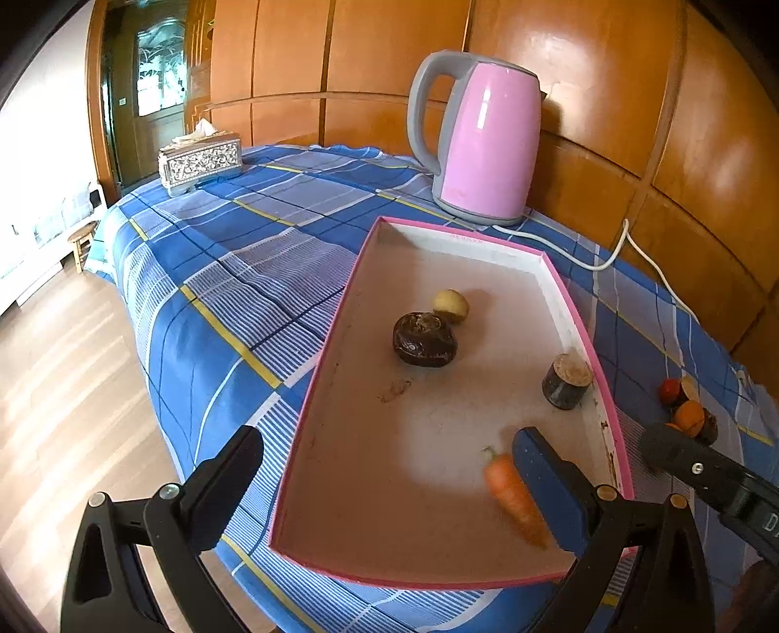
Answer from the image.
If the silver embossed tissue box located at (188, 163) were pushed to the left in the image, would it end up nearer the photo's centre?
(A) no
(B) yes
A

Rotate the picture 90 degrees anticlockwise: which edge, bottom or top, is the silver embossed tissue box located at (188, 163) now closer to?
(A) top
(B) bottom
B

